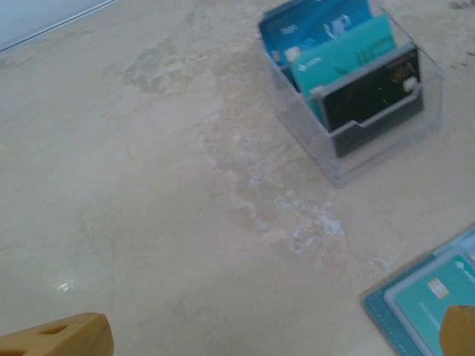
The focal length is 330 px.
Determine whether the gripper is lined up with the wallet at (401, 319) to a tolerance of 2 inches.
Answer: no
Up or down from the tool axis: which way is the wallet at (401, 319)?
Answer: down
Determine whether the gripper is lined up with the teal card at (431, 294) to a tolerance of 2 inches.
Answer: no
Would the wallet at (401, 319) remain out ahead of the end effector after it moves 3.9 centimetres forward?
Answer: yes
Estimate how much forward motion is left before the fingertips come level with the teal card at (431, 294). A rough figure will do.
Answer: ~9 centimetres
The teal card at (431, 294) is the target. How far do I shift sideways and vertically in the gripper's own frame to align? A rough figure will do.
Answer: 10 centimetres right; 7 centimetres down
